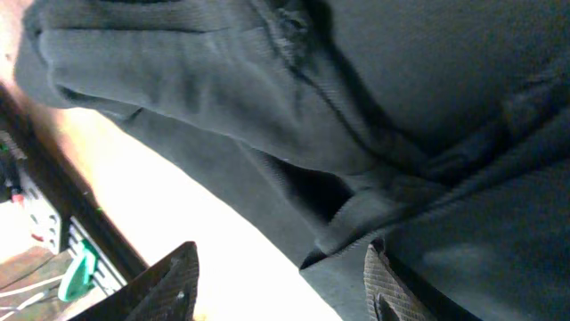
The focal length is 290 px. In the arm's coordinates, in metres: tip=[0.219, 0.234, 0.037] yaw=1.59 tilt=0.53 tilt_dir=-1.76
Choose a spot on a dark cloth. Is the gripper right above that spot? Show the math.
Dark cloth: pixel (323, 106)
Going straight down, the gripper lands at: (317, 225)
Error right in the image ≈ 0.007 m
Error up in the image ≈ 0.051 m
Image right, in the arm's axes = (cos(yaw), sin(yaw)) = (cos(1.59), sin(1.59)) = (-0.019, 1.000)
Image up, in the arm's axes = (-sin(yaw), cos(yaw)) = (-1.000, -0.019)
Move = error right × image right + error up × image up = 0.007 × (-0.019, 1.000) + 0.051 × (-1.000, -0.019) = (-0.051, 0.006) m
New position = tip + move = (0.219, 0.234) + (-0.051, 0.006) = (0.168, 0.240) m
Length of the move = √((-0.051)² + 0.006²) = 0.051 m
Lined up (within 0.02 m)? 0.051 ≥ 0.02, so no
